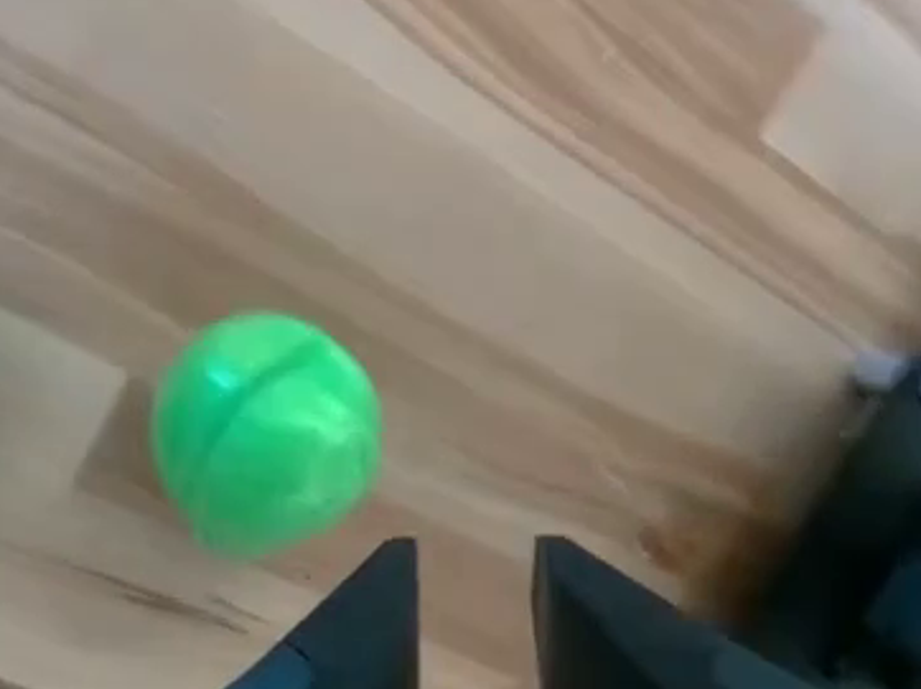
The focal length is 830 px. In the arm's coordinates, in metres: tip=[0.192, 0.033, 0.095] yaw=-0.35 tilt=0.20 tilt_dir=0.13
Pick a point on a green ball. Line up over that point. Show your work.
Green ball: at (265, 433)
Spot straight below the gripper: (390, 426)
Gap right in the picture ≈ -0.026 m
Gap up in the picture ≈ 0.002 m
Picture right, in the arm's axes = (cos(yaw), sin(yaw)) = (cos(-0.35), sin(-0.35)) = (0.939, -0.343)
Picture up, in the arm's axes = (-sin(yaw), cos(yaw)) = (0.343, 0.939)
Move = gap right · picture right + gap up · picture up = -0.026 · (0.939, -0.343) + 0.002 · (0.343, 0.939) = (-0.024, 0.011) m
Target = tip + move = (0.192, 0.033) + (-0.024, 0.011) = (0.168, 0.044) m
Distance to move = √((-0.024)² + 0.011²) = 0.026 m
Lined up to begin with (within 0.02 m)? 0.026 ≥ 0.02, so no
